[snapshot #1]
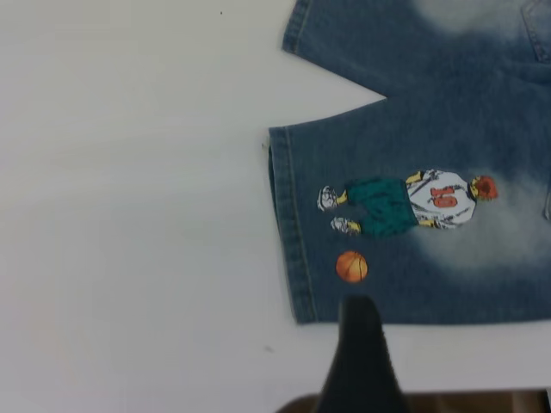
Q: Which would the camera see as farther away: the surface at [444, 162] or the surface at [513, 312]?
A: surface at [444, 162]
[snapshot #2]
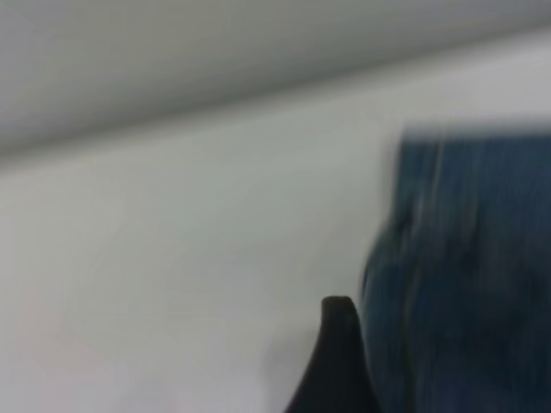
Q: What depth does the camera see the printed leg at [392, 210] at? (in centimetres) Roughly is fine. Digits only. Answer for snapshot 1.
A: 45
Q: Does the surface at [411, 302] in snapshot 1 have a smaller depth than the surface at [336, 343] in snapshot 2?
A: no
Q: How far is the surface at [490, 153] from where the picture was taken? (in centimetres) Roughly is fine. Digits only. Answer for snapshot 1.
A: 48
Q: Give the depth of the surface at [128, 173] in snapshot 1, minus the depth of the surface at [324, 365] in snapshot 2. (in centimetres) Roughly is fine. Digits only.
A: 38
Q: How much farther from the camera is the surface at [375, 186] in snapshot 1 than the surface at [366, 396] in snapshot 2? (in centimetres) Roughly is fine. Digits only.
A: 38
